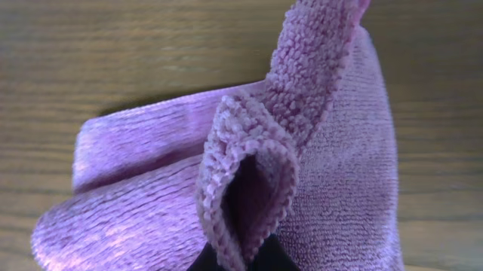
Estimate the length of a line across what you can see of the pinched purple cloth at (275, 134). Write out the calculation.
Actual size ≈ 18.1 cm
Edge pixels: (79, 136), (393, 134)
Size in the image = √((393 - 79)² + (136 - 134)²) = 314 px
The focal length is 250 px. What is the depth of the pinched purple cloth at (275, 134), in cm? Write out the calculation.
Depth = focal length · actual size / size in the image = 250 · 18.1 / 314 = 14.4 cm
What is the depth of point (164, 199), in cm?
12.1
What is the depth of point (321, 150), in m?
0.128
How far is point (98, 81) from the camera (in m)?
0.154
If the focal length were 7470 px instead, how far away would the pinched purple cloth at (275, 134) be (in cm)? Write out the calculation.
Depth = focal length · actual size / size in the image = 7470 · 18.1 / 314 = 430.6 cm
